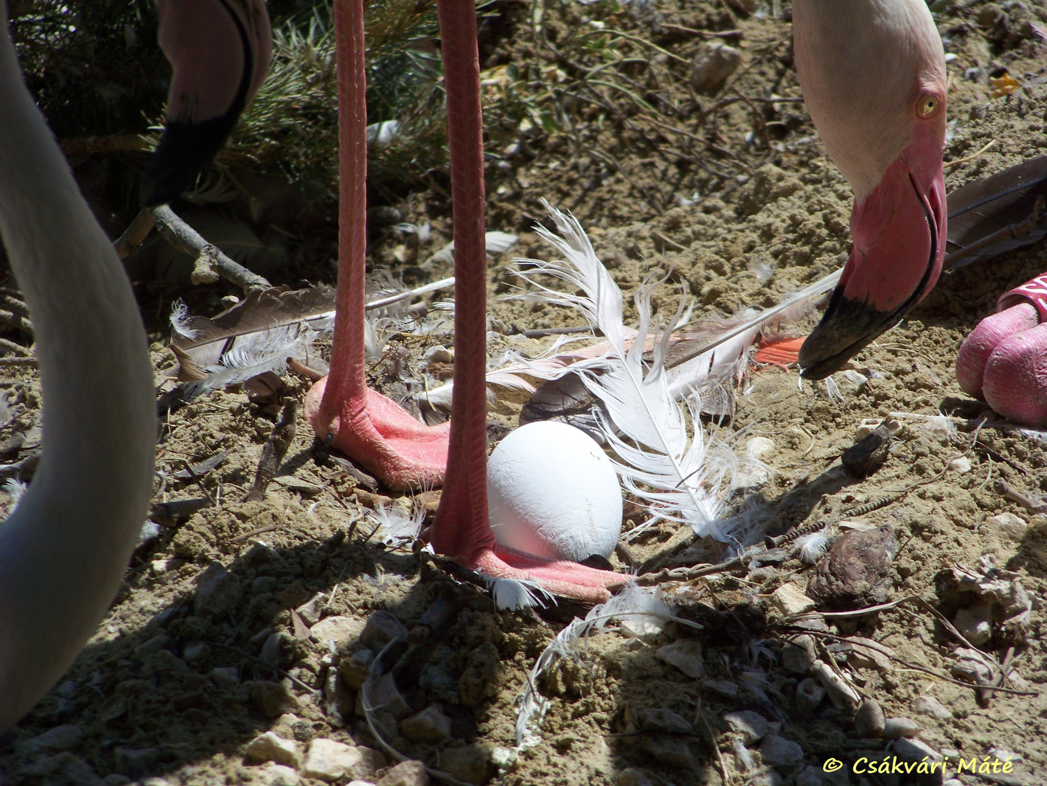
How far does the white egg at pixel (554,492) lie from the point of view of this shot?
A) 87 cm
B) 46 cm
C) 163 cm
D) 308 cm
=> B
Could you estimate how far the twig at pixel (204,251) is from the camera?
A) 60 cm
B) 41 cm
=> A
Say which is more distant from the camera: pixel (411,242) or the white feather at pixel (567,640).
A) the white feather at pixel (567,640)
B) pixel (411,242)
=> B
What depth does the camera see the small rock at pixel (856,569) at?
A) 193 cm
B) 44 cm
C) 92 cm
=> B
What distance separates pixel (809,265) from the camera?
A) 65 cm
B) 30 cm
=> A
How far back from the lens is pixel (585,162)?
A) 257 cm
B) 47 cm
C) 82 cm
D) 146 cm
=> C
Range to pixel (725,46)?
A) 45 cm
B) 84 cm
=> B
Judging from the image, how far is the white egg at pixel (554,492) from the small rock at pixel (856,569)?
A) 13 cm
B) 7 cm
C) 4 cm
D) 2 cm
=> A
